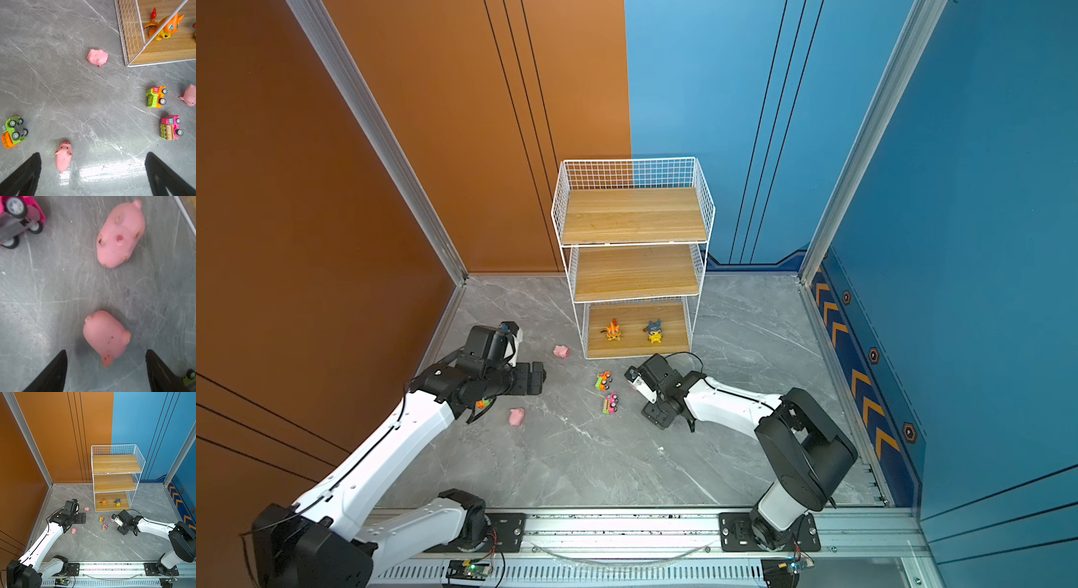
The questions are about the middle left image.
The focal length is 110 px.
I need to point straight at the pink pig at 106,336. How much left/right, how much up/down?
Right: 1 millimeter, up: 15 millimeters
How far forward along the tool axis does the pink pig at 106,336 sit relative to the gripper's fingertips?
5 millimeters
